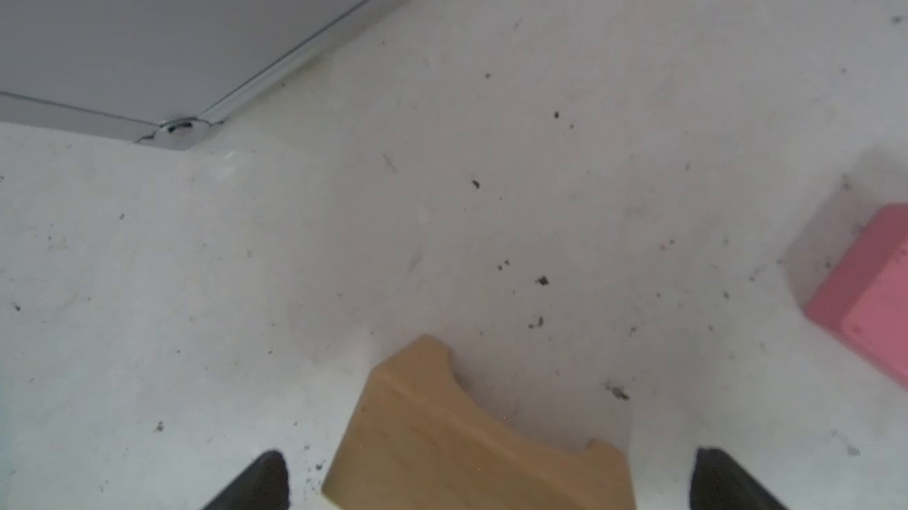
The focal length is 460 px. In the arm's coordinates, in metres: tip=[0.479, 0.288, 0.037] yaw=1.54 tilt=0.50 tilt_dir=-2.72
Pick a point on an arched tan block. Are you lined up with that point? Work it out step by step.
Arched tan block: at (480, 497)
Where the gripper would land: (486, 478)
Error right in the image ≈ -0.002 m
Error up in the image ≈ -0.003 m
Image right, in the arm's axes = (cos(yaw), sin(yaw)) = (cos(1.54), sin(1.54)) = (0.031, 1.000)
Image up, in the arm's axes = (-sin(yaw), cos(yaw)) = (-1.000, 0.031)
Move = error right × image right + error up × image up = -0.002 × (0.031, 1.000) + (-0.003) × (-1.000, 0.031) = (0.003, -0.002) m
Goal = tip + move = (0.479, 0.288) + (0.003, -0.002) = (0.482, 0.286) m
Distance to move = √(0.003² + (-0.002)²) = 0.004 m
Lined up (within 0.02 m)? 0.004 < 0.02, so yes
